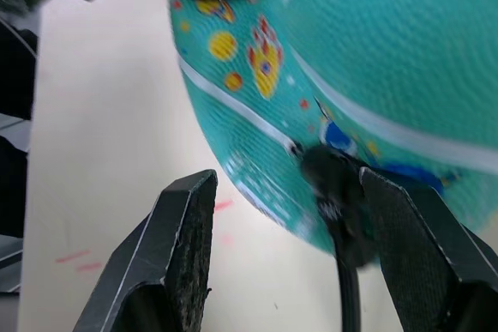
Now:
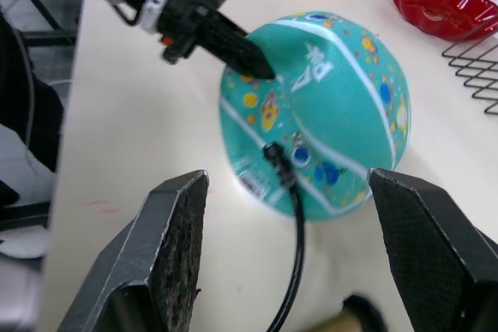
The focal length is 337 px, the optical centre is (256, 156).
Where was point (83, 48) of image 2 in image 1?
[51, 30]
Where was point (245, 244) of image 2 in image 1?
[289, 283]
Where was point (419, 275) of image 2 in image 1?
on the gripper
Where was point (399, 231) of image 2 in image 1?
on the gripper
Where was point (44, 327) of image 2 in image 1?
out of view
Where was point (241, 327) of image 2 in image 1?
out of view
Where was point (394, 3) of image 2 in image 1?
out of view
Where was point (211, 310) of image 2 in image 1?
out of view
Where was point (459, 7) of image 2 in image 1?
out of view
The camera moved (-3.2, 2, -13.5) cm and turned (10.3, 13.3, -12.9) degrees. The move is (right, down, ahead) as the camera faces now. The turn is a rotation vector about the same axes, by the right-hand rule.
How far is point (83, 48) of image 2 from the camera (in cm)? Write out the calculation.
Same point in image 1: (51, 30)
Lens distortion: small
Without the rotation = (51, 30) rotated by (-10.3, -13.3, 12.9) degrees = (-22, 24)
Shift in x = -22 − 83 = -105 px
Pixels from centre = -22 − 256 = -278 px
Depth = (focal length × move right − pixels from centre × move ahead) / shift = (337 × (-3.2) − (-278) × (-13.5)) / (-105) = (-1078.4 − 3753) / (-105) = -4831.4 / (-105) = 46.0 cm
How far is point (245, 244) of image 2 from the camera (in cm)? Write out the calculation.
Same point in image 1: (289, 283)
Lens distortion: small
Without the rotation = (289, 283) rotated by (-10.3, -13.3, 12.9) degrees = (170, 356)
Shift in y = 356 − 244 = 112 px
Pixels from centre = 356 − 156 = 200 px
Depth = (focal length × move down − pixels from centre × move ahead) / shift = (337 × 2 − 200 × (-13.5)) / 112 = (674 − (-2700)) / 112 = 3374 / 112 = 30.1 cm
